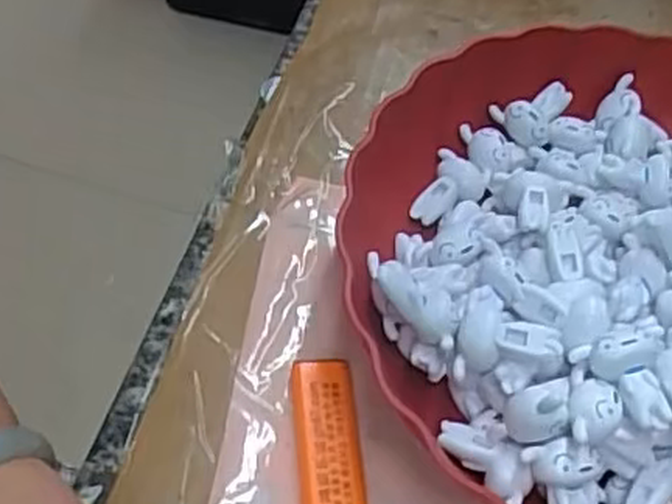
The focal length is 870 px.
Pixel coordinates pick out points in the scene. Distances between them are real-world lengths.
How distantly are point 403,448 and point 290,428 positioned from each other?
44mm

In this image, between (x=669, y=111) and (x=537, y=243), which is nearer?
(x=537, y=243)

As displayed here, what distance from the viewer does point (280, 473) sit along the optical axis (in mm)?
317

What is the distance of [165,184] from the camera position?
1.313 metres

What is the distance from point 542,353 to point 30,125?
118.5cm

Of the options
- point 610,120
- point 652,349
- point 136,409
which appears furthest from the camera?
point 610,120

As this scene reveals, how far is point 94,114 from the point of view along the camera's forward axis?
135.1 centimetres

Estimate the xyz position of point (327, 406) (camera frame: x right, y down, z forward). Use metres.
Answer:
(-0.003, 0.058, 0.323)

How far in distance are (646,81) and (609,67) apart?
2.0cm

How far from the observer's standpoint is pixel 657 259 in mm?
351

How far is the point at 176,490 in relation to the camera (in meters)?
0.310

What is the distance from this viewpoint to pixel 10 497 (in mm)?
268

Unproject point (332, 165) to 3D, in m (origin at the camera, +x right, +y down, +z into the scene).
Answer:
(-0.002, -0.040, 0.400)

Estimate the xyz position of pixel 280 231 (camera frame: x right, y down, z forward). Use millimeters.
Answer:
(-24, -9, 379)

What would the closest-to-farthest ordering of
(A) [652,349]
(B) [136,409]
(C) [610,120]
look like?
(A) [652,349]
(B) [136,409]
(C) [610,120]

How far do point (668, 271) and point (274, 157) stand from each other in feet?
0.586

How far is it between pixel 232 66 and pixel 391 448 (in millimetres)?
1204

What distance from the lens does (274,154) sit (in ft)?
1.333

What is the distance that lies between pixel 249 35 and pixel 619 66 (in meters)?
1.170

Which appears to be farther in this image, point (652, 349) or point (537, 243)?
point (537, 243)

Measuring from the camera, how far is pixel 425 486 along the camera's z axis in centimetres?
32.2

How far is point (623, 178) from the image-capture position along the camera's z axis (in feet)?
1.258
